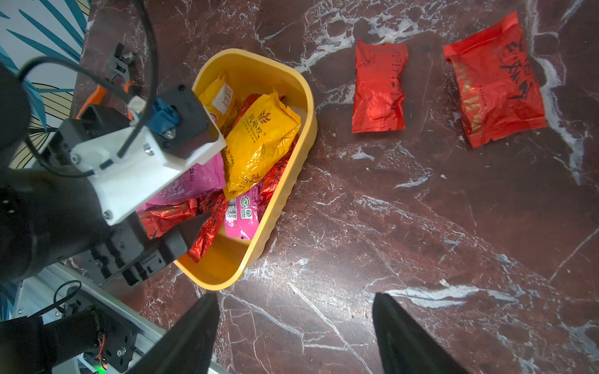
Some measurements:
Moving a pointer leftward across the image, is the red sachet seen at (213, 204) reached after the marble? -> yes
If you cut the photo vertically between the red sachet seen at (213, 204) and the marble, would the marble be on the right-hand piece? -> yes
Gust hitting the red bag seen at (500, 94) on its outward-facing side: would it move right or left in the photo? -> left
